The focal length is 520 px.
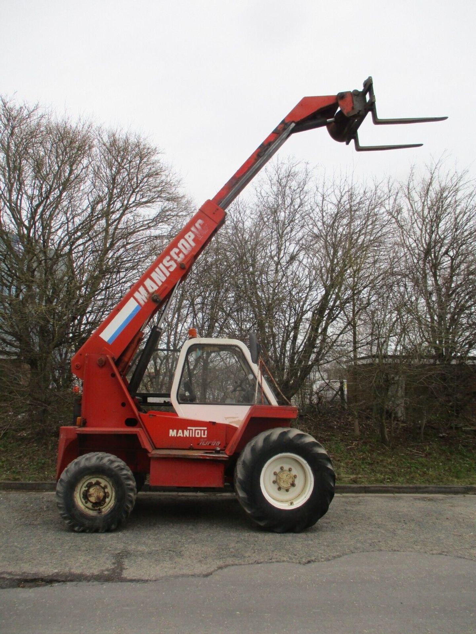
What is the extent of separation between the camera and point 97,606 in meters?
4.08

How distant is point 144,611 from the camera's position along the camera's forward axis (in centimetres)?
401

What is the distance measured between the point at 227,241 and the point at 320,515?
29.6 feet

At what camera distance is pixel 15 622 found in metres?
3.81

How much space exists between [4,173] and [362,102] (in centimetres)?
885

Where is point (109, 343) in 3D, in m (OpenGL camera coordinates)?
(-1.70, -0.35, -6.90)

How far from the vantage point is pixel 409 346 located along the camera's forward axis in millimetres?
12375

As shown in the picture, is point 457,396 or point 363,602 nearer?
point 363,602

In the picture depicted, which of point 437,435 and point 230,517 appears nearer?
point 230,517

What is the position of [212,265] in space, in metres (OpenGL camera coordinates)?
(-0.68, 1.38, -14.00)

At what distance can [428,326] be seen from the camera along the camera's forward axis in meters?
12.6

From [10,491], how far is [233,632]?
689 centimetres

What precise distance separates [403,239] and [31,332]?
388 inches

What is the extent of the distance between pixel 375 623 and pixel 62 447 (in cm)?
430

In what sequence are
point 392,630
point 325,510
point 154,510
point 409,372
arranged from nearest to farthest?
point 392,630 → point 325,510 → point 154,510 → point 409,372

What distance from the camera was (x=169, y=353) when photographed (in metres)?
7.70

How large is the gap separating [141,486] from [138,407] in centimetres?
145

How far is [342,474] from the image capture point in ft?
35.9

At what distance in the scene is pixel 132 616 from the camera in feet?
12.8

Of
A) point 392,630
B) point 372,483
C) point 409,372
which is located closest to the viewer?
point 392,630

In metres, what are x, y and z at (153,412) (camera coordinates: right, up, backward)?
(-1.11, -1.25, -6.86)

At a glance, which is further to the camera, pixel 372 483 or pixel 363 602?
pixel 372 483

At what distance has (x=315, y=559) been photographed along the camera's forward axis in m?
5.33
